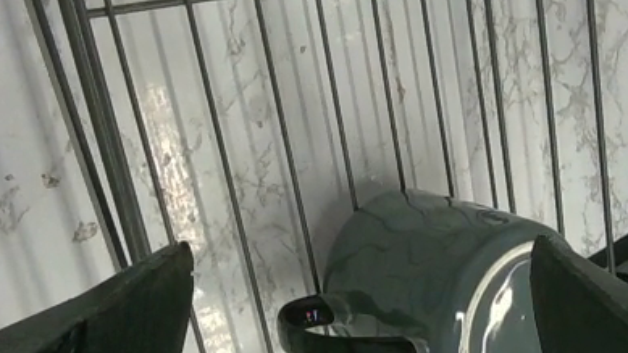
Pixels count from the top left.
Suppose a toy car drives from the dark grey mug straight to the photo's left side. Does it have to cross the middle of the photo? yes
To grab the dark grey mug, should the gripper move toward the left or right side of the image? right
